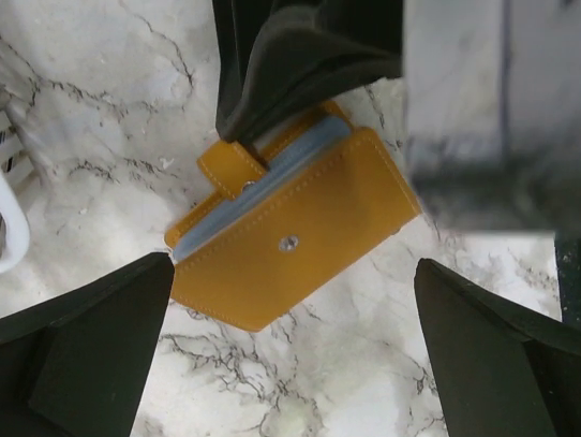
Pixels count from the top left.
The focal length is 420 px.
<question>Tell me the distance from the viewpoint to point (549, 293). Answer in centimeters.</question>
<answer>25.2 cm</answer>
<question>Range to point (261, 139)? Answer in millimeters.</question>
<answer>187 mm</answer>
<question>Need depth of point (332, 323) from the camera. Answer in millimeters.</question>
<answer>244 mm</answer>
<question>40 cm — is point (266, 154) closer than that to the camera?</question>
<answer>Yep</answer>
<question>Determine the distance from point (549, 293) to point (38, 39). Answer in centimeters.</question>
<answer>29.6 cm</answer>
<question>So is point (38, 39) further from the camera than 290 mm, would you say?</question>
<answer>Nope</answer>
